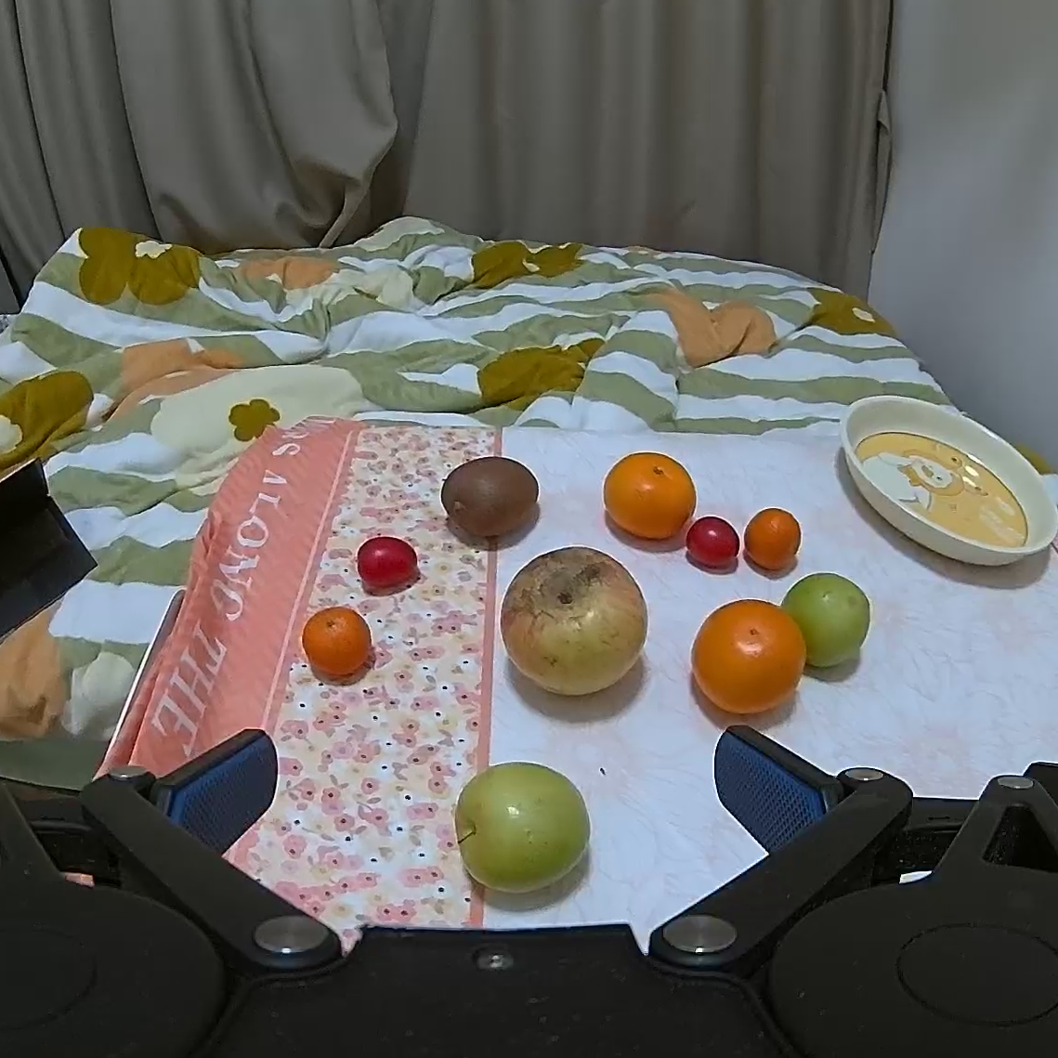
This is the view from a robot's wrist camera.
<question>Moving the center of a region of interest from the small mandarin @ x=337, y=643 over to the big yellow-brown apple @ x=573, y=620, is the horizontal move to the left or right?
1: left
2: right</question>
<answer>2</answer>
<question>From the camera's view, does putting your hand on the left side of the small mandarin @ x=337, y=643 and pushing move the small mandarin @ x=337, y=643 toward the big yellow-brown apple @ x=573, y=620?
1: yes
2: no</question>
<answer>1</answer>
